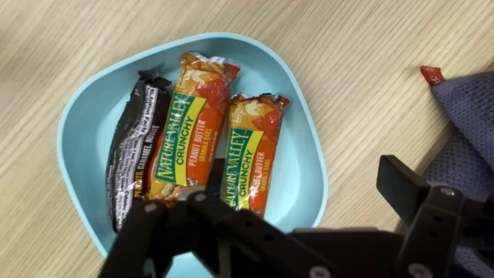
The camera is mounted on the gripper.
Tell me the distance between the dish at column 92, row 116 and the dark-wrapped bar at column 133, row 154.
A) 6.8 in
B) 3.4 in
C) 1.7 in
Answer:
C
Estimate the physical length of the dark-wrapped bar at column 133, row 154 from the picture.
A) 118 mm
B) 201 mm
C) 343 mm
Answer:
A
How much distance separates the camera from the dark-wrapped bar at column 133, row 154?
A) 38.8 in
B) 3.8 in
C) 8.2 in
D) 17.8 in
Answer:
C
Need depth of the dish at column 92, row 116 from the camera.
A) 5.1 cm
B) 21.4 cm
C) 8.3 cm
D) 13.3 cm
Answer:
B
